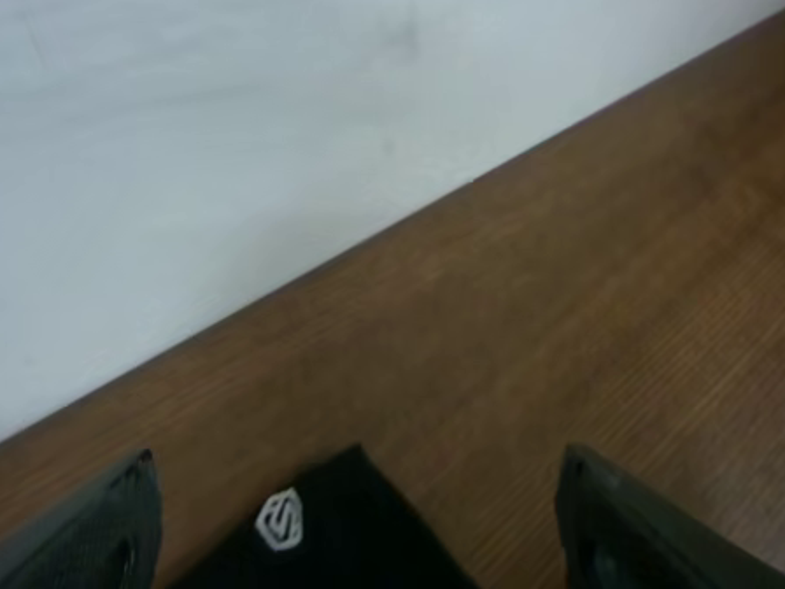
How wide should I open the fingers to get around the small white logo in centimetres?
1.6
